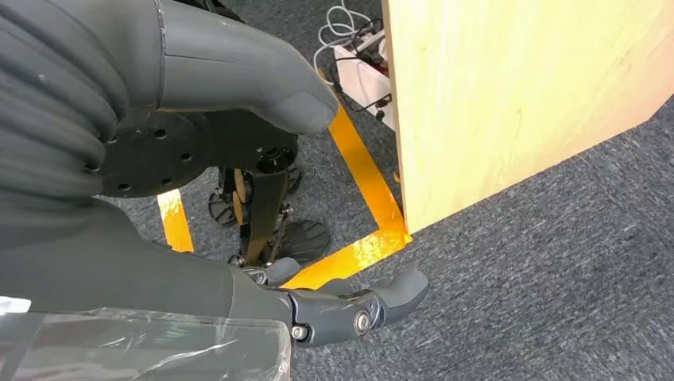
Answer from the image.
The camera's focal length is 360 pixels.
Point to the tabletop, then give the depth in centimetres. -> column 508, row 95, 47 cm
